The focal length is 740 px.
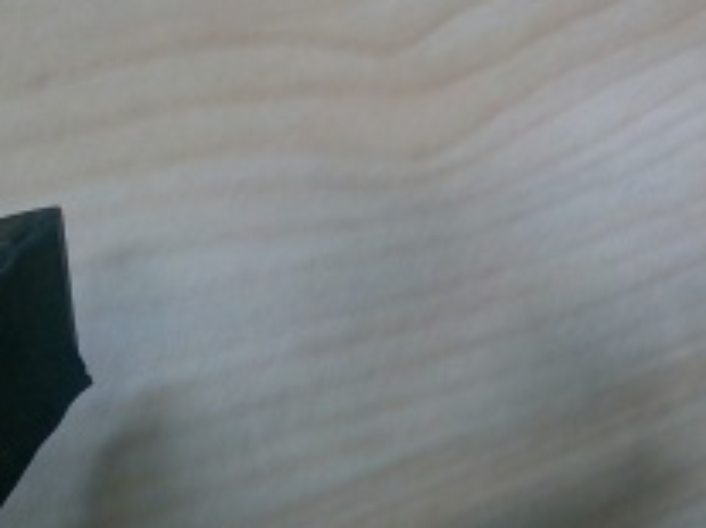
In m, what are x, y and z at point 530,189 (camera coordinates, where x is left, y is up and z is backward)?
(-0.031, 0.013, -0.129)

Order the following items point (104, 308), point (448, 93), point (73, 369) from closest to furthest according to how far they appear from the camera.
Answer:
point (73, 369), point (104, 308), point (448, 93)

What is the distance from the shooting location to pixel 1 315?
7.7 cm

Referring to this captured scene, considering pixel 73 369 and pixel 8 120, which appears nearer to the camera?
pixel 73 369

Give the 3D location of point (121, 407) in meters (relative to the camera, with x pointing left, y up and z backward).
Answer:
(0.035, -0.021, -0.111)

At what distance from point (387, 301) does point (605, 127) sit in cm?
5.4

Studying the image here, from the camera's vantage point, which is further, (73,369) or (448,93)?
(448,93)

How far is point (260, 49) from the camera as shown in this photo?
0.462ft

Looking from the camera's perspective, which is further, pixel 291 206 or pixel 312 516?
pixel 291 206

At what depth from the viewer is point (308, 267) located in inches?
4.78

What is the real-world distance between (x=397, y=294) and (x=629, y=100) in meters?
0.06

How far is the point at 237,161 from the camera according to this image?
130mm

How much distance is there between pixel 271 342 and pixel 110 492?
0.102 ft

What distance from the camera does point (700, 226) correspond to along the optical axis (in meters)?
0.13

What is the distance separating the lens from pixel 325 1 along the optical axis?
0.15 m

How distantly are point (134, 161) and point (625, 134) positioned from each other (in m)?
0.09

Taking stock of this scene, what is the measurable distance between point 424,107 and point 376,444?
0.204 ft

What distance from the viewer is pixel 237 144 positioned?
0.13m

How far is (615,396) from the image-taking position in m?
0.11

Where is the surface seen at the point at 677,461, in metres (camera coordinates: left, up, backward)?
(-0.047, -0.029, -0.110)

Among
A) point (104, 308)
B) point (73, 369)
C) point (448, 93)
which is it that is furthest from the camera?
point (448, 93)

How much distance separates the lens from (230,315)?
0.386ft

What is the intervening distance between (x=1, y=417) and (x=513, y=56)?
0.359 feet
